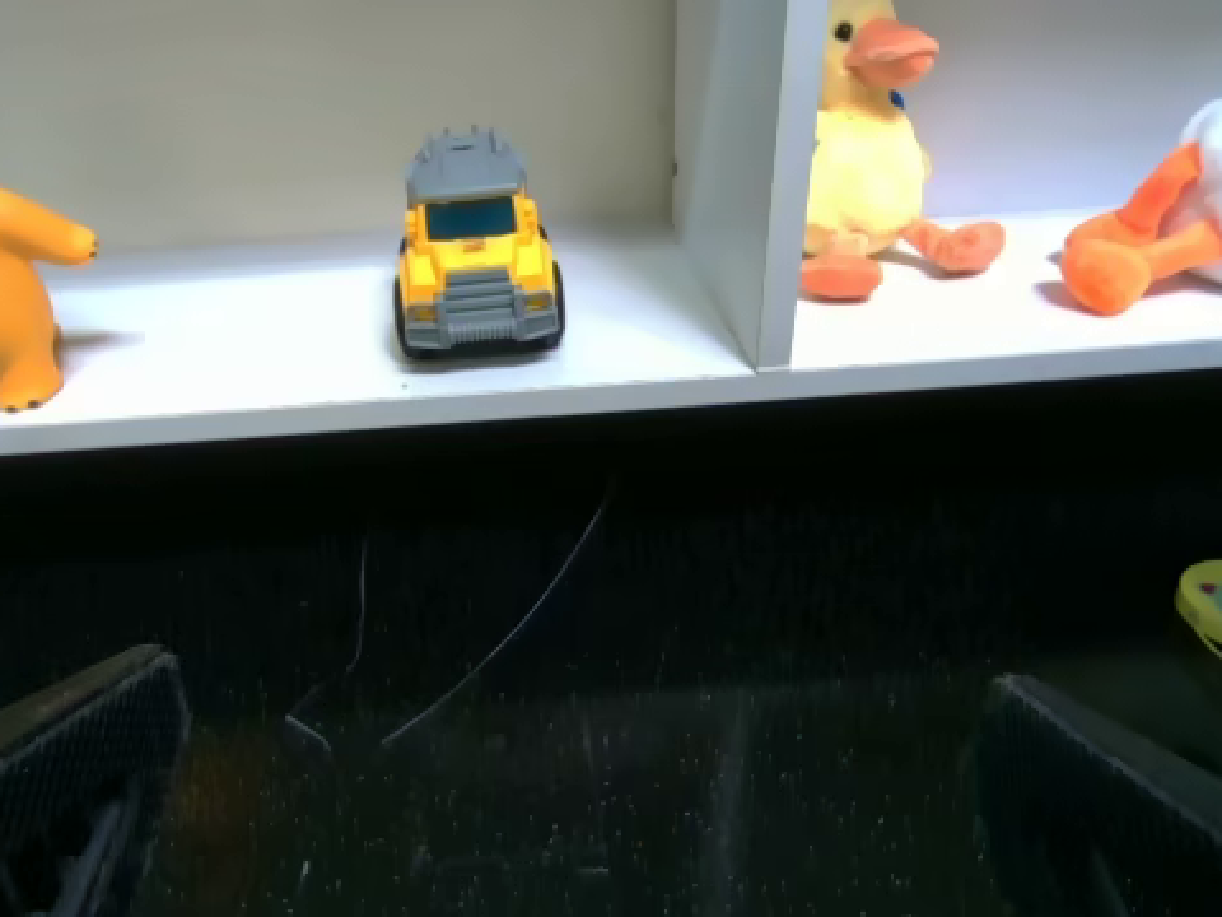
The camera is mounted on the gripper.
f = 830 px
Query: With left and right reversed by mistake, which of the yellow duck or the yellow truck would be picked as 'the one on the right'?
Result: the yellow truck
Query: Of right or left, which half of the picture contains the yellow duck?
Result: right
